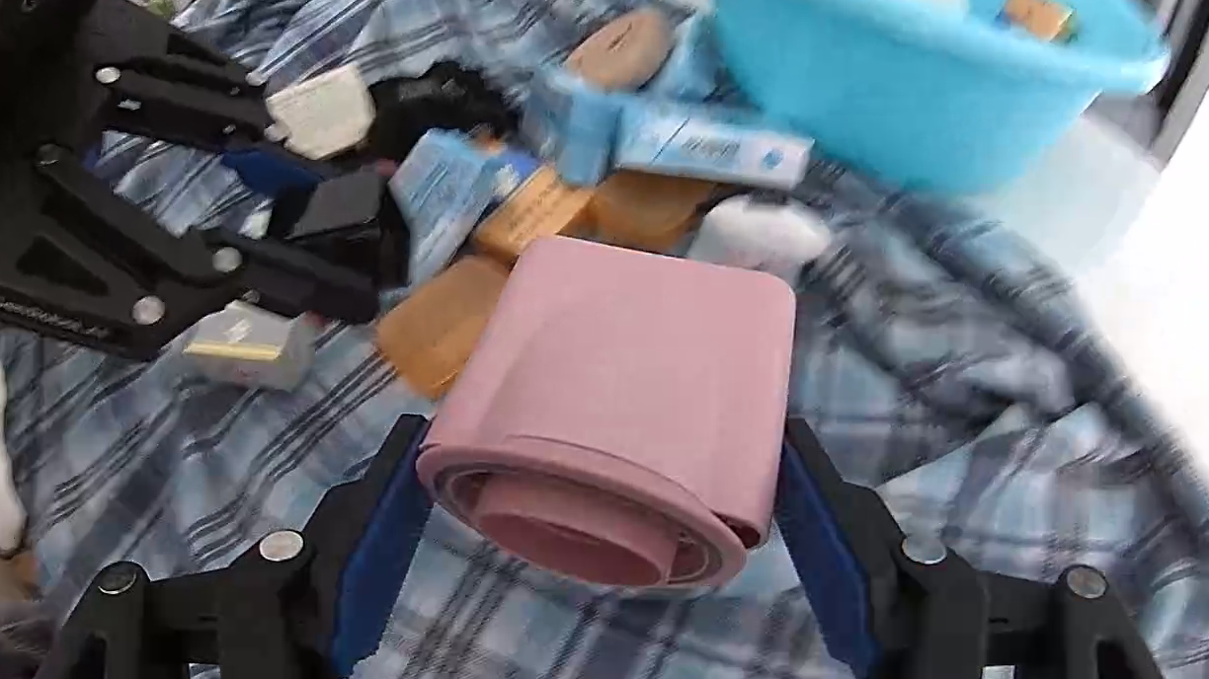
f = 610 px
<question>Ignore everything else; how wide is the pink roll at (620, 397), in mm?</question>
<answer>About 59 millimeters, judging by the image.</answer>
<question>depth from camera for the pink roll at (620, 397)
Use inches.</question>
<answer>That's 3.8 inches.</answer>
